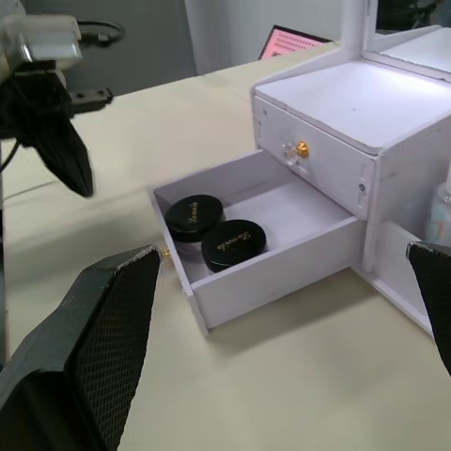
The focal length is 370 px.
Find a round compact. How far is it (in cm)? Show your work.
Position in the image: (238, 240)
Edge pixels: (202, 255), (262, 229)
Apparent size = sqrt((262 - 202)**2 + (255 - 229)**2) = 65 px
Actual size ~ 5.2 cm
Depth = focal length * actual size / apparent size = 370 * 5.2 / 65 = 29.6 cm
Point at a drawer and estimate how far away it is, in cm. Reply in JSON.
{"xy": [315, 239], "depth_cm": 26.5}
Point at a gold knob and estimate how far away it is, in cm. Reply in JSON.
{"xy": [303, 150], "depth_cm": 29.7}
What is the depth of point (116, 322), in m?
0.07
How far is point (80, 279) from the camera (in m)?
0.07
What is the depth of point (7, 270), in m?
0.35
